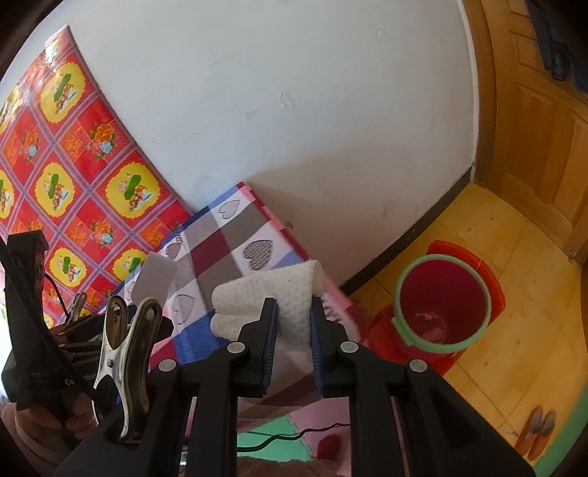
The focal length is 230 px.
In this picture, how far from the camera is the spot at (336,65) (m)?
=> About 0.404 m from the camera.
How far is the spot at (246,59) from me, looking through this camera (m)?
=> Its depth is about 0.325 m.
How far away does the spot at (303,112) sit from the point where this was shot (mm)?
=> 451 mm from the camera.
